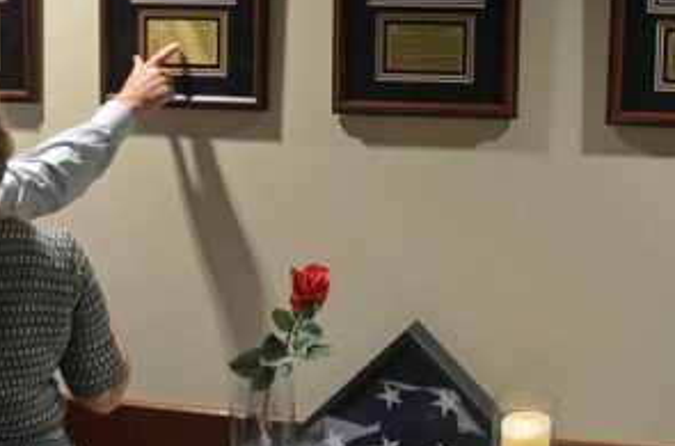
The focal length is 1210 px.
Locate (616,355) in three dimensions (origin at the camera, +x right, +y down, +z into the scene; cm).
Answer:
(50, 24, 213)

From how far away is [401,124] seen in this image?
2.20 metres

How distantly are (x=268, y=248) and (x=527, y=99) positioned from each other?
1.85 ft

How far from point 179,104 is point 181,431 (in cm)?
63

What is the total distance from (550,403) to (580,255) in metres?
0.28

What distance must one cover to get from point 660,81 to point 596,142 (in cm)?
15

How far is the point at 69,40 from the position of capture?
2359 millimetres

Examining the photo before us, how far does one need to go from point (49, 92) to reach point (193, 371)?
0.61m

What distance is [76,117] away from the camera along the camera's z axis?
238 cm

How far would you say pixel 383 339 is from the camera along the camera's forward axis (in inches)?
88.9

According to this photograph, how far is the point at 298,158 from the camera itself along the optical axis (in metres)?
2.26

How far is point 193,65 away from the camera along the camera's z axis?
228 cm

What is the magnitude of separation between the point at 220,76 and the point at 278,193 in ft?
0.79

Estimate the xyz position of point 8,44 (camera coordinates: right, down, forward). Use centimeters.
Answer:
(-63, -34, 238)

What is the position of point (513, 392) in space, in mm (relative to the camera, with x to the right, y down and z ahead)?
(311, 299, 2114)

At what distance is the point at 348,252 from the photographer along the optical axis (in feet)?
7.40

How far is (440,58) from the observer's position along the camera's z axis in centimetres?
214

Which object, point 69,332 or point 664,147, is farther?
point 664,147

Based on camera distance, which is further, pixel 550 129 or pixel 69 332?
pixel 550 129

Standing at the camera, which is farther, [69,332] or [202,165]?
[202,165]

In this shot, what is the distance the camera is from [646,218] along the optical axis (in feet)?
6.85
